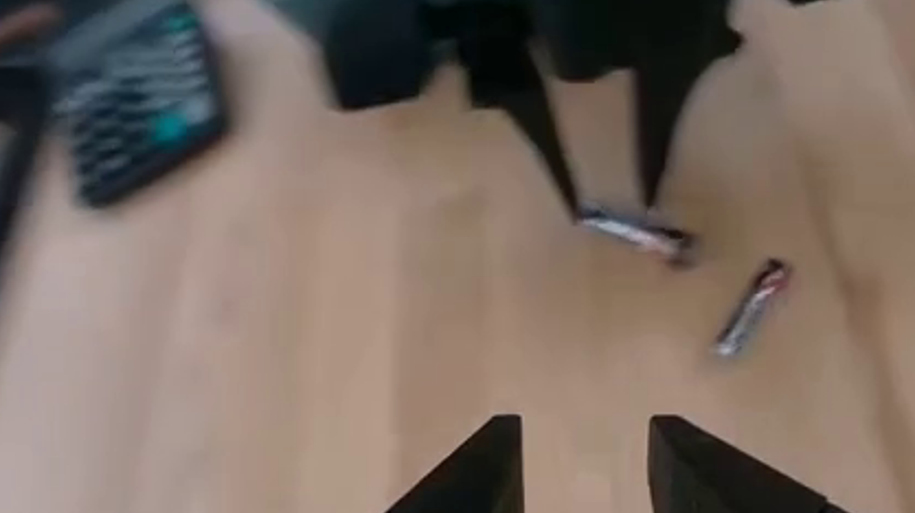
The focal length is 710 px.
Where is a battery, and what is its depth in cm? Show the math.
Position in the image: (771, 283)
Edge pixels: (720, 354), (784, 262)
Apparent size = sqrt((784 - 720)**2 + (354 - 262)**2) = 112 px
Physical size ~ 4.4 cm
Depth = focal length * physical size / apparent size = 710 * 4.4 / 112 = 27.9 cm
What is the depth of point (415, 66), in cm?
23.1
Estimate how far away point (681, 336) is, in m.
0.278
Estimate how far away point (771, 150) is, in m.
0.300
